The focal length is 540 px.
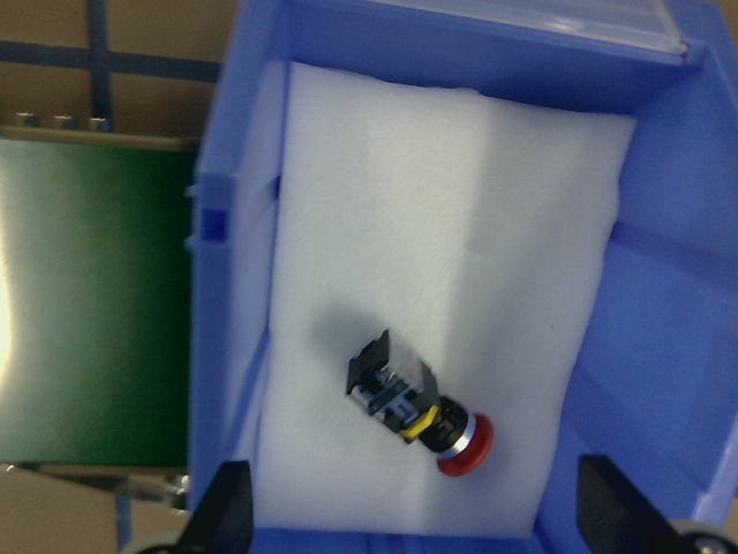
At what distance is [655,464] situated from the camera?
0.24m

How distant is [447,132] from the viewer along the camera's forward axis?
26.3cm

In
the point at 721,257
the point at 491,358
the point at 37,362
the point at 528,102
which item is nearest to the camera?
the point at 721,257

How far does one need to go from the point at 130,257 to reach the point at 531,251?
194 mm

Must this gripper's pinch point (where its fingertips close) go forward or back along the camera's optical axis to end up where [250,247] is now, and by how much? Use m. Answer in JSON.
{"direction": "forward", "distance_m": 0.035}

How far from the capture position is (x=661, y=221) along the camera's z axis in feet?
0.81

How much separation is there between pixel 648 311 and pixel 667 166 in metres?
0.07

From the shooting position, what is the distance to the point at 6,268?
0.23 m

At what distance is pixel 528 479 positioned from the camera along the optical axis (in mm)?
321

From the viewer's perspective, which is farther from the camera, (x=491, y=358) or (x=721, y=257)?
(x=491, y=358)

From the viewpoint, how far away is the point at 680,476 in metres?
0.22

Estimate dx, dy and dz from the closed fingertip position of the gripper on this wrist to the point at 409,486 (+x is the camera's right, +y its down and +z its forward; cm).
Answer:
(1.1, 6.6, 15.7)

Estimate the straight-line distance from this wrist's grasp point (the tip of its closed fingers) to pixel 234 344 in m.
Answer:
0.07

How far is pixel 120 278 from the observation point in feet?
0.76

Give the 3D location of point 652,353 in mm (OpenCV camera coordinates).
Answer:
(128, 35, 245)

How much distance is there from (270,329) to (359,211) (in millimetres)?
78

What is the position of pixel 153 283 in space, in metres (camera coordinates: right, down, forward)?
(-0.094, 0.003, 0.232)

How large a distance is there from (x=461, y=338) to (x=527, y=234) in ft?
0.22

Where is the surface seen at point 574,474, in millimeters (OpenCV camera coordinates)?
(113, 109, 296)

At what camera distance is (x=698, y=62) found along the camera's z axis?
0.23 meters

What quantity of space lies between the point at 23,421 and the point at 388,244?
7.47 inches

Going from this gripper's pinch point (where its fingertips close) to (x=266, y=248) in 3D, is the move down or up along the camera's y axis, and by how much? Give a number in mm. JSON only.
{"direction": "up", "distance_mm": 71}

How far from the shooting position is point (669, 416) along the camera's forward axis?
0.758 ft

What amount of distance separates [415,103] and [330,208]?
66 mm

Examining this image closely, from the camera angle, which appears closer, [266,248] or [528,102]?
[266,248]

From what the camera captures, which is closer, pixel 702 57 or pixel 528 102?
pixel 702 57

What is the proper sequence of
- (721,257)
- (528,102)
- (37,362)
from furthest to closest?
(528,102) > (37,362) > (721,257)
